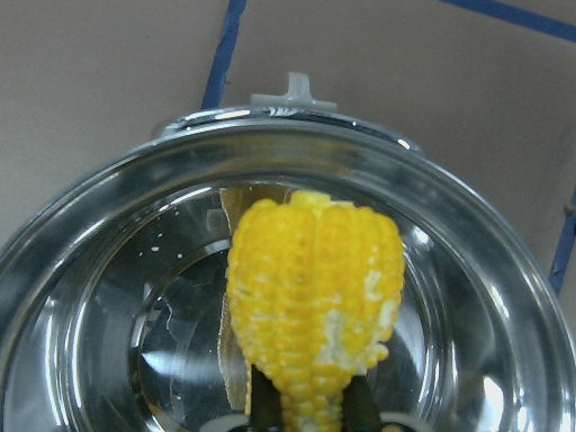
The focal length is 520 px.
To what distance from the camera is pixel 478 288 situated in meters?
0.213

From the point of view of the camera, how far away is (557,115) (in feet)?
1.092

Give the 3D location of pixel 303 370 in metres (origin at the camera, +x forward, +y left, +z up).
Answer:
(0.136, -0.004, -0.040)

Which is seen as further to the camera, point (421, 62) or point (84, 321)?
point (421, 62)

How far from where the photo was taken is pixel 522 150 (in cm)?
33.2

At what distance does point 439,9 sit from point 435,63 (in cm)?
3.2

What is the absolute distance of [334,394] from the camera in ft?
0.446

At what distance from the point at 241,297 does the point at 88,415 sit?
0.517 ft

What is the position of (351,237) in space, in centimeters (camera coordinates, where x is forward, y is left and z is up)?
(14.3, -1.7, -0.6)

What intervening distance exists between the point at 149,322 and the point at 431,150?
196 mm

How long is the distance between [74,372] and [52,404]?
0.070 ft

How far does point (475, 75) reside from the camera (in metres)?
0.324

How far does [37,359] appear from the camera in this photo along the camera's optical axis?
0.212m

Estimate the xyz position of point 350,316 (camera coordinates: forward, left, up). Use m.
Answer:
(0.139, -0.016, -0.027)

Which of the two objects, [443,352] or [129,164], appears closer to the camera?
[129,164]

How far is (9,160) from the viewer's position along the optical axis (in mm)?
295

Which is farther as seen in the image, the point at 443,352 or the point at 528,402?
the point at 443,352

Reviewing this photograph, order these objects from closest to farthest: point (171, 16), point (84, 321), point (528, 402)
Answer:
point (528, 402) < point (84, 321) < point (171, 16)

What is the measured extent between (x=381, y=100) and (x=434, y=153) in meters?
0.046

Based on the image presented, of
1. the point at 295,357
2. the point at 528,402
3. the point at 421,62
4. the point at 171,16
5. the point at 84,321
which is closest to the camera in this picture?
the point at 295,357

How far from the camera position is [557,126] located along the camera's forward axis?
1.094 feet

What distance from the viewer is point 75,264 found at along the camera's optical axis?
20.3 centimetres

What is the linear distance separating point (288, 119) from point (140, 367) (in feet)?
0.562
